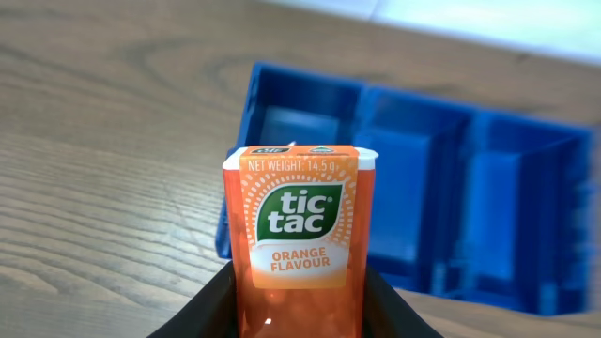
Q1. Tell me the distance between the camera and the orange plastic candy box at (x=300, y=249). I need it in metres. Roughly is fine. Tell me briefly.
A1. Around 0.07 metres.

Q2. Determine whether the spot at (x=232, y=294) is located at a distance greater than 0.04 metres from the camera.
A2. Yes

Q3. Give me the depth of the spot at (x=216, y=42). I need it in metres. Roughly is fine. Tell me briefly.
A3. Approximately 0.35 metres.

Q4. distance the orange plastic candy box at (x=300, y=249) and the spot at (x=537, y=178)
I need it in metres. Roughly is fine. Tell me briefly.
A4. roughly 0.33 metres

